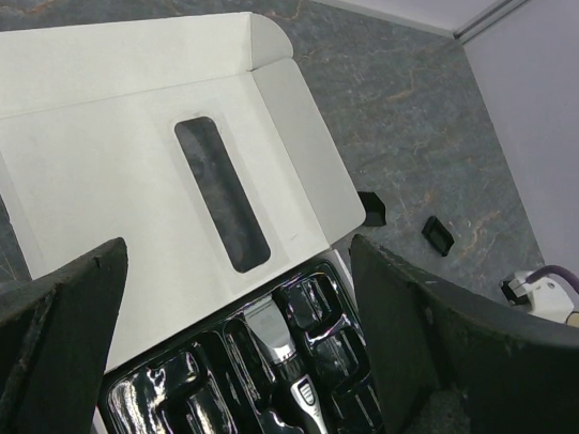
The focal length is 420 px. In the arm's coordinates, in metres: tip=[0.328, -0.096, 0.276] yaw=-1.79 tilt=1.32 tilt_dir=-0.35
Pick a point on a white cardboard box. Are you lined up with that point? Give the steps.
White cardboard box: pixel (76, 108)
Going straight down, the gripper lands at: (104, 323)
Error right in the image ≈ -0.056 m
Error up in the image ≈ 0.162 m
Image right, in the arm's axes = (cos(yaw), sin(yaw)) = (cos(-1.79), sin(-1.79)) = (-0.217, -0.976)
Image up, in the arm's axes = (-sin(yaw), cos(yaw)) = (0.976, -0.217)
Move = error right × image right + error up × image up = -0.056 × (-0.217, -0.976) + 0.162 × (0.976, -0.217) = (0.170, 0.020) m
Goal = tip + move = (0.328, -0.096) + (0.170, 0.020) = (0.498, -0.076) m
Length of the move = √(0.170² + 0.020²) = 0.171 m
Lined up (within 0.02 m)? 0.171 ≥ 0.02, so no
